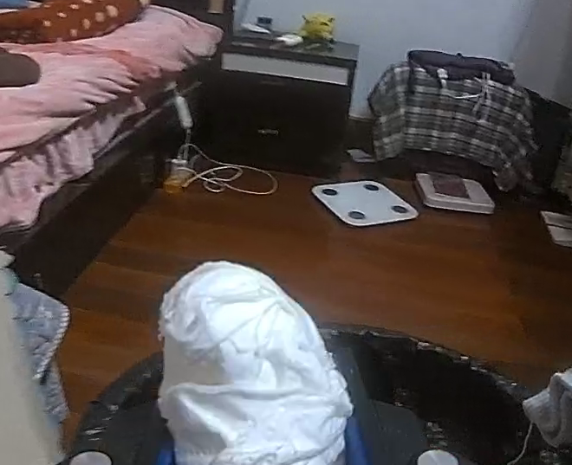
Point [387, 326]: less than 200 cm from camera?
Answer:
Yes
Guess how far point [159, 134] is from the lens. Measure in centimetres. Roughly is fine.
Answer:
165 cm
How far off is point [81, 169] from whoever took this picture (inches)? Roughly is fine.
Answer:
48 in
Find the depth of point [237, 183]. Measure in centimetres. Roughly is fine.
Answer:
189 cm
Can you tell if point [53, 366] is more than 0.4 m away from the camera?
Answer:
Yes
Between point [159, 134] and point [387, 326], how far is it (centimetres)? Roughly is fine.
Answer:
93 cm
